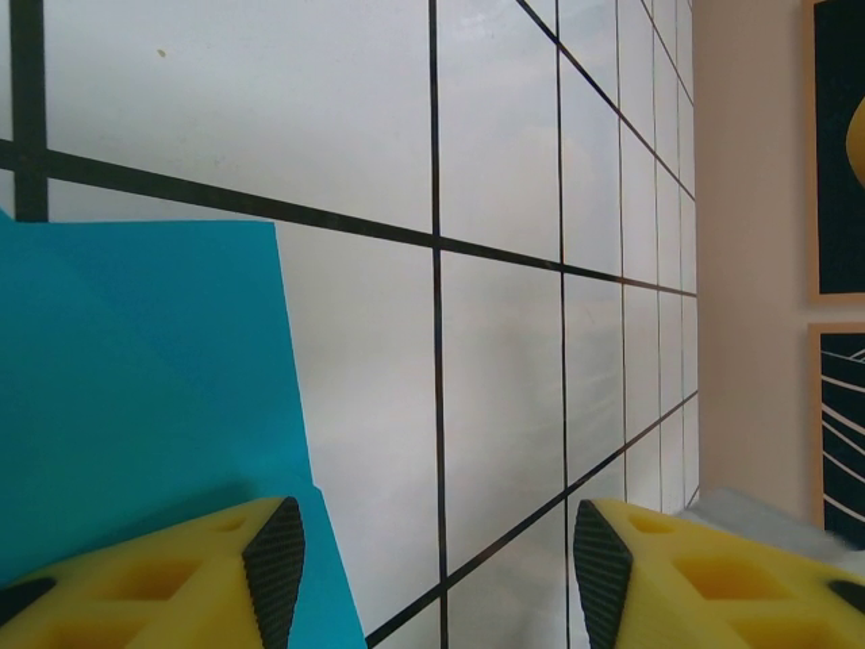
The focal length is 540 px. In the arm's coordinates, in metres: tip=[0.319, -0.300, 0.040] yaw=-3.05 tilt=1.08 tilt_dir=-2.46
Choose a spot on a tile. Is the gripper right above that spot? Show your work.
Tile: at (496, 60)
Where the gripper would land: (306, 495)
Error right in the image ≈ 0.085 m
Error up in the image ≈ 0.134 m
Image right, in the arm's axes = (cos(yaw), sin(yaw)) = (cos(-3.05), sin(-3.05)) = (-0.996, -0.091)
Image up, in the arm's axes = (-sin(yaw), cos(yaw)) = (0.091, -0.996)
Move = error right × image right + error up × image up = 0.085 × (-0.996, -0.091) + 0.134 × (0.091, -0.996) = (-0.072, -0.141) m
Target = tip + move = (0.319, -0.300) + (-0.072, -0.141) = (0.247, -0.441) m
Distance to move = √((-0.072)² + (-0.141)²) = 0.158 m
Lined up (within 0.02 m)? 0.158 ≥ 0.02, so no
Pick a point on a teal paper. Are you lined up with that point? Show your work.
Teal paper: at (152, 415)
Where the gripper would land: (306, 495)
Error right in the image ≈ -0.034 m
Error up in the image ≈ 0.020 m
Image right, in the arm's axes = (cos(yaw), sin(yaw)) = (cos(-3.05), sin(-3.05)) = (-0.996, -0.091)
Image up, in the arm's axes = (-sin(yaw), cos(yaw)) = (0.091, -0.996)
Move = error right × image right + error up × image up = -0.034 × (-0.996, -0.091) + 0.020 × (0.091, -0.996) = (0.036, -0.017) m
Target = tip + move = (0.319, -0.300) + (0.036, -0.017) = (0.355, -0.317) m
Distance to move = √(0.036² + (-0.017)²) = 0.040 m
Lined up (within 0.02 m)? 0.040 ≥ 0.02, so no
